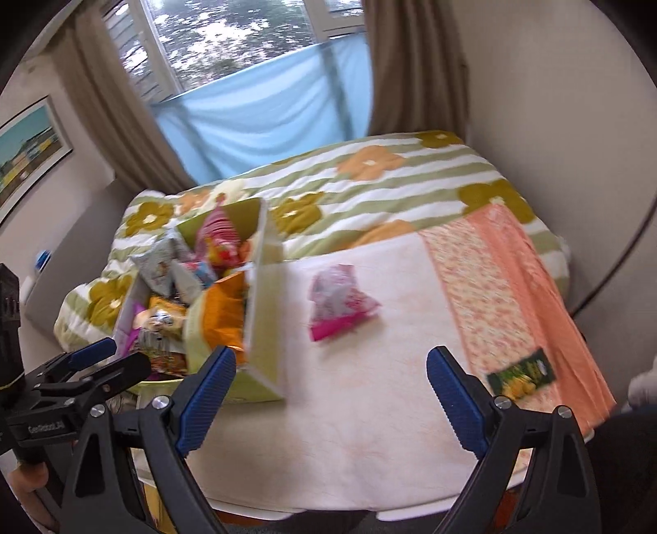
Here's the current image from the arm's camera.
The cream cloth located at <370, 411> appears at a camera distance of 262 millimeters.
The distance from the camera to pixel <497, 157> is 877 millimeters.
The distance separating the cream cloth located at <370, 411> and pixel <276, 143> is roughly 1437 millimeters.
